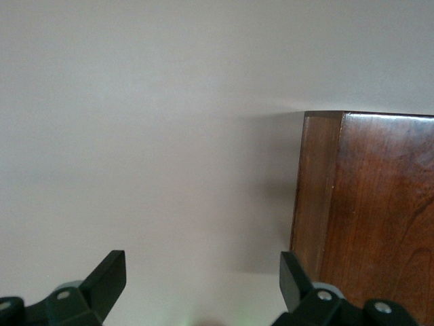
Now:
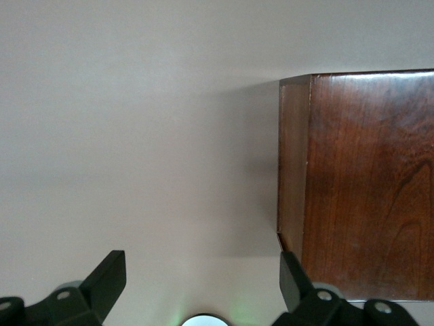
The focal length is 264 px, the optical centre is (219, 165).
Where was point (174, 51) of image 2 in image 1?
[213, 77]
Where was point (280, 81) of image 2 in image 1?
[305, 112]
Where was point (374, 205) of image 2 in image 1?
[390, 230]
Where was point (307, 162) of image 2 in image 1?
[333, 186]
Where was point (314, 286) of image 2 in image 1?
on the gripper
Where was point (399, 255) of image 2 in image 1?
[410, 279]
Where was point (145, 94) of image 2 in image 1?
[181, 111]
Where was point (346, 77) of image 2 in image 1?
[372, 116]
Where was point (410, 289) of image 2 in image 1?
[419, 314]
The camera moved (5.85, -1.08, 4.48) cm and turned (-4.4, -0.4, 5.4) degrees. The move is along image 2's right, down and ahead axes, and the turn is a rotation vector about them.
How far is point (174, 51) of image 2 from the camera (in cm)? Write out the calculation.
In image 1: (213, 77)
Lens distortion: small
With the camera's turn undone = (213, 77) rotated by (4.4, 0.4, -5.4) degrees = (205, 55)
Parallax in x = 205 − 174 = 31 px
Pixels from centre = 205 − 219 = -14 px
Depth = (focal length × move right − pixels from centre × move ahead) ÷ parallax = (264 × 5.85 − (-14) × 4.48) ÷ 31 = (1544.4 − (-62.72)) ÷ 31 = 1607.12 ÷ 31 = 51.8 cm
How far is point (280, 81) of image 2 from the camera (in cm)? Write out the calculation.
In image 1: (305, 112)
Lens distortion: small
With the camera's turn undone = (305, 112) rotated by (4.4, 0.4, -5.4) degrees = (302, 82)
Parallax in x = 302 − 280 = 22 px
Pixels from centre = 302 − 219 = 83 px
Depth = (focal length × move right − pixels from centre × move ahead) ÷ parallax = (264 × 5.85 − 83 × 4.48) ÷ 22 = (1544.4 − 371.84) ÷ 22 = 1172.56 ÷ 22 = 53.3 cm
